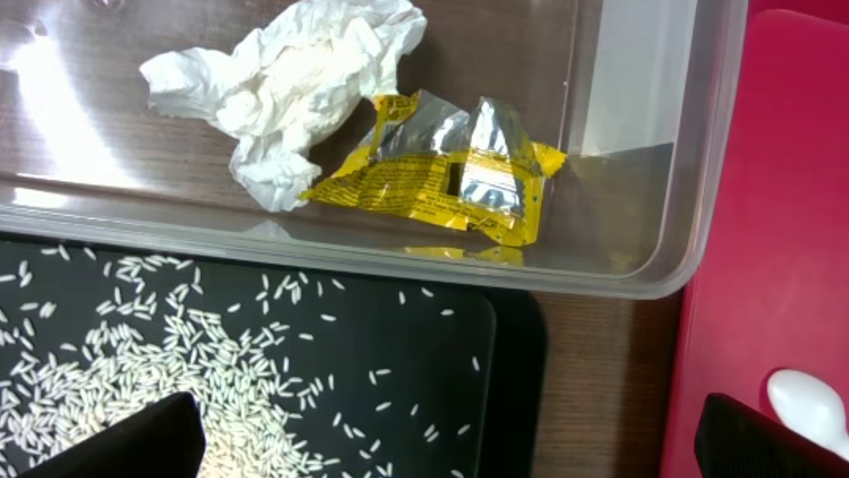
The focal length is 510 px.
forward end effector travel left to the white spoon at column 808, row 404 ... 13 cm
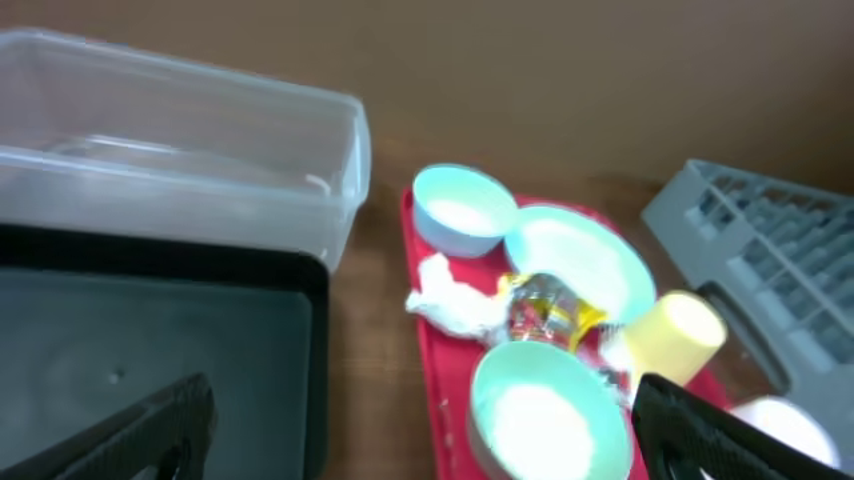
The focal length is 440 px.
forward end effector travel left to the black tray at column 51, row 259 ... 21 cm
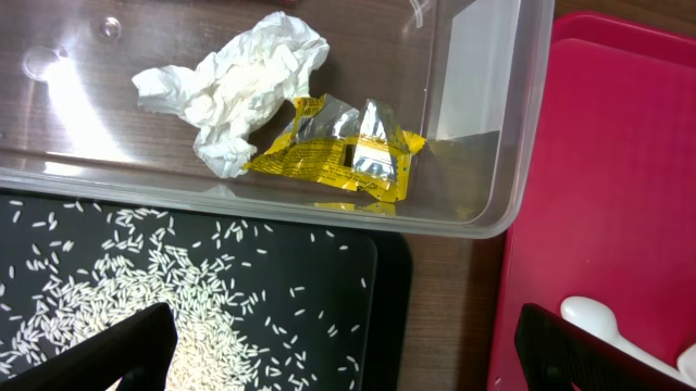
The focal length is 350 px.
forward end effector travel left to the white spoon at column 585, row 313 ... 13 cm
